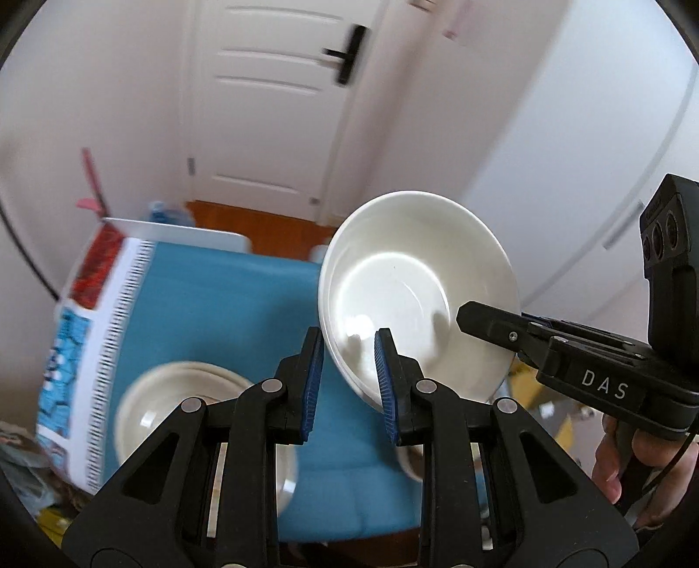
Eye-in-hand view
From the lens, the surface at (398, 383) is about 82 mm away.
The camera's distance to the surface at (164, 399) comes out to 227 mm.
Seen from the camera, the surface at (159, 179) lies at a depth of 1022 mm.
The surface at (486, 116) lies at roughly 396 mm from the camera.
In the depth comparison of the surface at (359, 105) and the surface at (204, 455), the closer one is the surface at (204, 455).
